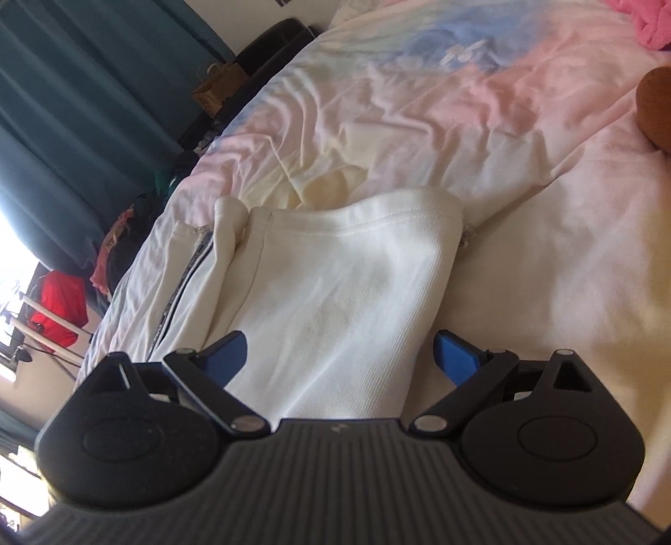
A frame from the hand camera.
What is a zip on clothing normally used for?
Fastening it open or closed
Is the spot at (369, 218) more remote from the camera than the spot at (342, 346)? (Y/N)
Y
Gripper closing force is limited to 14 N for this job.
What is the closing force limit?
14 N
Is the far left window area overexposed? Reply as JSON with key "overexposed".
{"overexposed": true}
What's the range from the camera to the bed cover at (420, 125)? Answer in a sentence.
The bed cover at (420, 125) has a depth from the camera of 283 mm.
Say the depth of the spot at (474, 162). Answer in a sentence.
The distance from the camera to the spot at (474, 162) is 216 mm.
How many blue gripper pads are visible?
Two
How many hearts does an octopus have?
Three hearts
